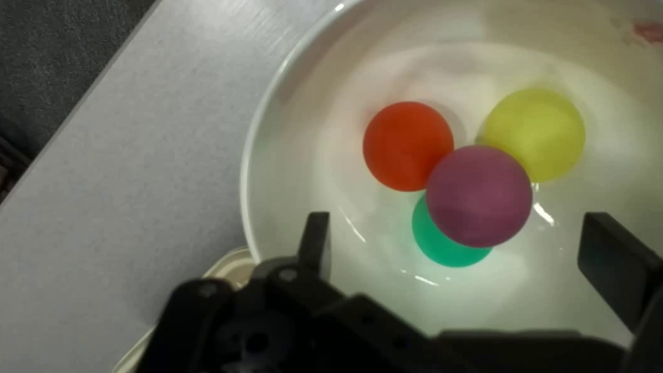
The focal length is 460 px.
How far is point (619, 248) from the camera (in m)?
0.134
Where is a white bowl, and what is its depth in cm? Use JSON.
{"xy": [658, 122], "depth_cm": 17.7}
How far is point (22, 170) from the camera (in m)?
1.129
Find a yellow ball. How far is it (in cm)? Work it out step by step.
Location: (537, 134)
Edge pixels: (498, 103), (578, 160)
Apparent size = √((578 − 498)² + (160 − 103)²) = 98 px
True size ≈ 4.4 cm
Depth = focal length × true size / apparent size = 460 × 4.4 / 98 = 20.7 cm
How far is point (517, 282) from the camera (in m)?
0.227
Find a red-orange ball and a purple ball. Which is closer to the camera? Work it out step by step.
Red-orange ball: at (407, 146), depth ≈ 20.1 cm
Purple ball: at (479, 195), depth ≈ 18.1 cm
Compare the depths: 18.1 < 20.1
Answer: purple ball
